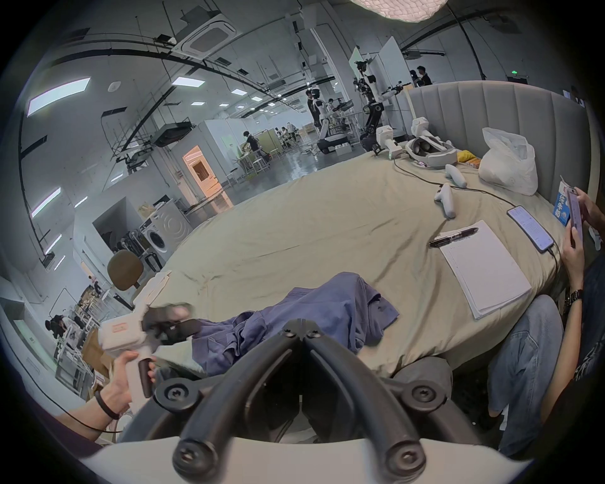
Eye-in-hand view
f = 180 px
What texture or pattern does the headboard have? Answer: Padded vertical panels
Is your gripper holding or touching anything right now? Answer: My gripper doesn't appear to be holding anything, though the purple cloth is right by its tips.
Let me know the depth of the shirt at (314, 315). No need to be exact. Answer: 263 mm
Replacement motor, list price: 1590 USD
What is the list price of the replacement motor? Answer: 1590 USD
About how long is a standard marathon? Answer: A standard marathon is about 42.2 kilometres, or 26.2 miles, long.
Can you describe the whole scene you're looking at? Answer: I'm looking across a bed with a tan sheet and a grey padded headboard, with a crumpled purple cloth lying near my gripper. Paper, a pen, a phone, white handheld devices and a plastic bag are on the bed, and someone in jeans sits at the right while a hand holds a white device at the left. Behind it is a large, bright workshop-like room with robots, people and a washing machine.
